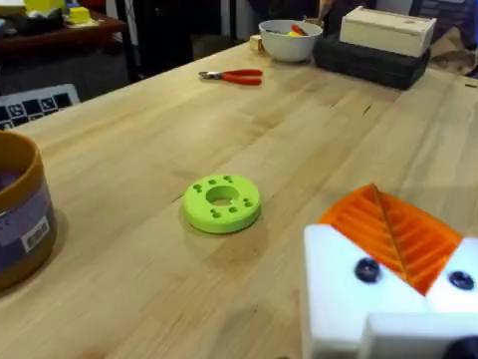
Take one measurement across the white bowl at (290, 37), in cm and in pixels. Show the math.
Physical span: about 12.5 cm
Edge pixels: (262, 41), (316, 41)
Span in the image = 316 - 262 = 54 px
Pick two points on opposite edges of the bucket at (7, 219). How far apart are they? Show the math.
Physical span: about 14.4 cm
Edge pixels: (13, 133), (13, 284)
Span in the image = 284 - 133 = 151 px
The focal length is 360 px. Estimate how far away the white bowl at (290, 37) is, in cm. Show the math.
Distance from the camera = focal length * physical span / span in the image = 360 * 12.5 / 54 = 83.3 cm
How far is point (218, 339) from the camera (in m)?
0.301
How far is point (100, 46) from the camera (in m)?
3.656
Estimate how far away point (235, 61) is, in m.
0.867
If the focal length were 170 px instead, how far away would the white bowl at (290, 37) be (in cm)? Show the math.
Distance from the camera = focal length * physical span / span in the image = 170 * 12.5 / 54 = 39.4 cm
